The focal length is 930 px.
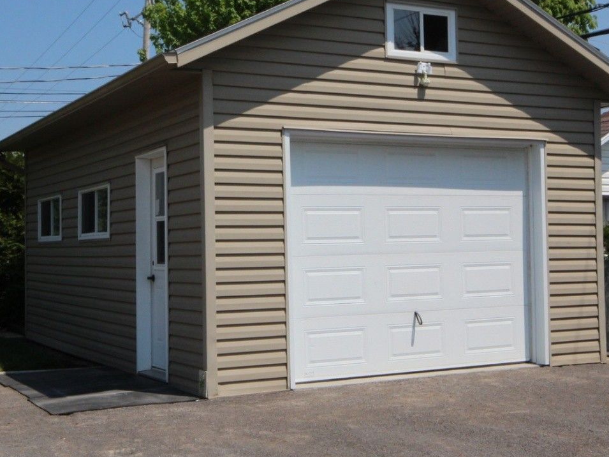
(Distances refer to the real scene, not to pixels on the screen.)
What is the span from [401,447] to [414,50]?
4896mm

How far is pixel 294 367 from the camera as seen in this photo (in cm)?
924

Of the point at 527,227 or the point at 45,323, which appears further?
the point at 45,323

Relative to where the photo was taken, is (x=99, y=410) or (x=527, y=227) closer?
(x=99, y=410)

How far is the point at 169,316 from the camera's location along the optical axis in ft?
31.8

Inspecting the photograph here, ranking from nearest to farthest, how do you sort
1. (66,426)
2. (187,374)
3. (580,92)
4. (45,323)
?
(66,426) → (187,374) → (580,92) → (45,323)

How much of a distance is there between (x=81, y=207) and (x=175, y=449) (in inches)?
262

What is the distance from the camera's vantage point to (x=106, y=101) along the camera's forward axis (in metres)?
10.5

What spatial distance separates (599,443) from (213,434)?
2.86 metres

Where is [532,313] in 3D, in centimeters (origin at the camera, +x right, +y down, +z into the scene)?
(262, 97, 1078)

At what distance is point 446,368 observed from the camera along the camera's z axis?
33.6 feet

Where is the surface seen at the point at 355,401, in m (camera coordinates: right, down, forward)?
(0.47, 1.58, 8.60)

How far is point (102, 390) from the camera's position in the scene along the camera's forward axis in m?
9.32

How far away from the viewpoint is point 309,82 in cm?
943

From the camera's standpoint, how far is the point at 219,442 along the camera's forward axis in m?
6.91

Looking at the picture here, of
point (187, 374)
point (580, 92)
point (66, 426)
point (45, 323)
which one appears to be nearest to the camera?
point (66, 426)

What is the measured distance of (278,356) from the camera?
9126mm

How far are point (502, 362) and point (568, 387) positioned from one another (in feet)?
4.58

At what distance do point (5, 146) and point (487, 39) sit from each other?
314 inches

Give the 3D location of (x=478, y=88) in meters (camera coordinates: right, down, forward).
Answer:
(1.93, -1.56, 10.38)

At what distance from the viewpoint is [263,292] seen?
9080mm

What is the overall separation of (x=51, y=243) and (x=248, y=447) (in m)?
8.18
